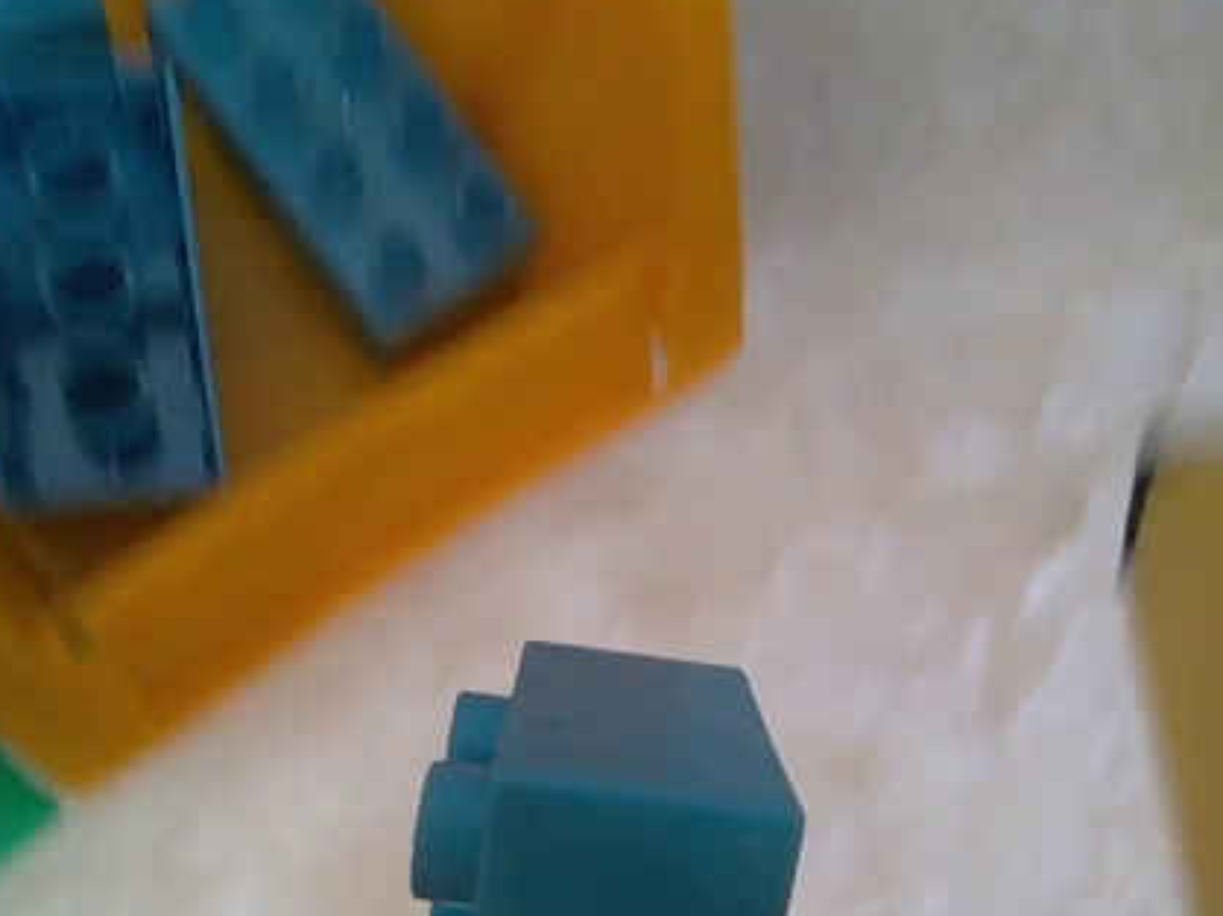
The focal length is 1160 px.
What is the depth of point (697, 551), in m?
0.21
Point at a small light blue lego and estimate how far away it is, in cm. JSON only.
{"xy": [343, 127], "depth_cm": 17.6}
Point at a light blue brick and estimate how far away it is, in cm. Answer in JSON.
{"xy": [621, 835], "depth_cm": 7.2}
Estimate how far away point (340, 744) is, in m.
0.19
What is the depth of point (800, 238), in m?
0.22
